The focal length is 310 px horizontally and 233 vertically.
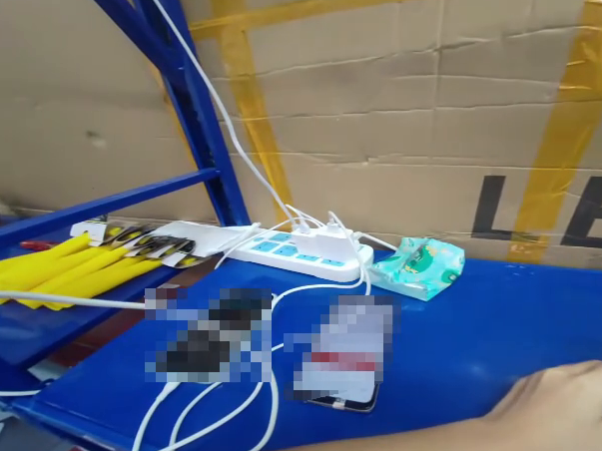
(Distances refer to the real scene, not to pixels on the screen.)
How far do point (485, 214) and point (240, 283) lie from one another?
37.6 centimetres

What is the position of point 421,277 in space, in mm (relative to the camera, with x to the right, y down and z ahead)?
(153, 88, 377)

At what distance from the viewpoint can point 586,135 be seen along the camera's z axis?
31.2 cm

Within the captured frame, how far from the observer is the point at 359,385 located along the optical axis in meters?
0.246

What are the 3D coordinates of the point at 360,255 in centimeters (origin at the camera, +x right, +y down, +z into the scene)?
(8.3, 5.5, 42.7)

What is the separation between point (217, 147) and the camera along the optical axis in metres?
0.496

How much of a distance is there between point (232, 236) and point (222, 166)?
145 millimetres

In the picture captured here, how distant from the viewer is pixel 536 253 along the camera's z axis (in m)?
0.405

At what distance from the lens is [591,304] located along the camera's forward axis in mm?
374

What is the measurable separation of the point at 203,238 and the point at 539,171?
500mm

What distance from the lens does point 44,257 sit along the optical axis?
48.9 cm

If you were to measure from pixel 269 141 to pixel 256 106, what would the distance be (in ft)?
0.193

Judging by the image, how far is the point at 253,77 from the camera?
0.427 metres

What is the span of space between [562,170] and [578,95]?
0.325 feet

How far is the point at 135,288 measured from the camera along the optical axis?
481mm

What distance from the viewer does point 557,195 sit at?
1.166 ft

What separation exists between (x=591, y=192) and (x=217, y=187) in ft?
1.695

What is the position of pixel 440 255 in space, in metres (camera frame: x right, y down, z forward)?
(0.193, 0.055, 0.414)
